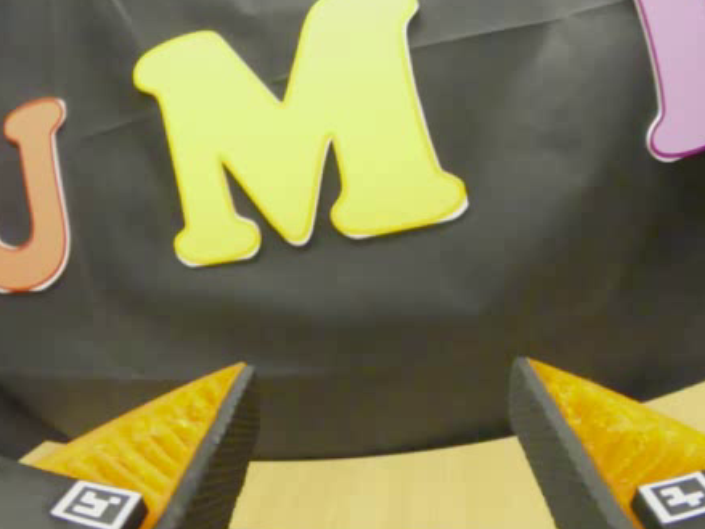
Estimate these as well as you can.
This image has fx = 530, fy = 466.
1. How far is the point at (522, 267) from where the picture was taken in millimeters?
586 mm
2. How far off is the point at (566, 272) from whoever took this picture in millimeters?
580 mm
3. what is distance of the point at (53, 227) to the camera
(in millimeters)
719 mm
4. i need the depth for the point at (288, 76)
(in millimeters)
596 mm
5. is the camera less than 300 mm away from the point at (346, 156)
No
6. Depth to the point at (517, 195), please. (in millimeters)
563 mm
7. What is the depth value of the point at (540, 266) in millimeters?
582 mm
